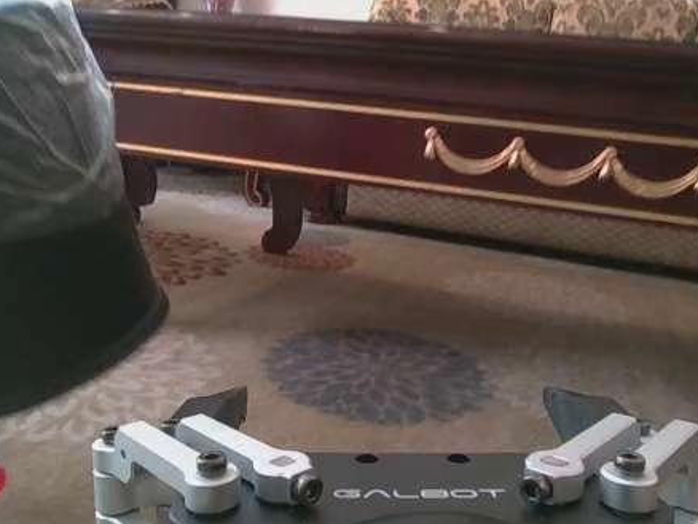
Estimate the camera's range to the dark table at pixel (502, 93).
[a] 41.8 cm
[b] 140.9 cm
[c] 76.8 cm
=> [c]
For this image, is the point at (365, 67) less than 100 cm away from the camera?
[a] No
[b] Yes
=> [b]
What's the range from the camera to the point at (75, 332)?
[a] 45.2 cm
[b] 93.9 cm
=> [a]
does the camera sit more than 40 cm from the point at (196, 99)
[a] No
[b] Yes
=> [b]
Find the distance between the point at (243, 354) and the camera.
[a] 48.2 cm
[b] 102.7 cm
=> [b]
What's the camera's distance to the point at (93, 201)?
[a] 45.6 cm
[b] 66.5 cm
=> [a]
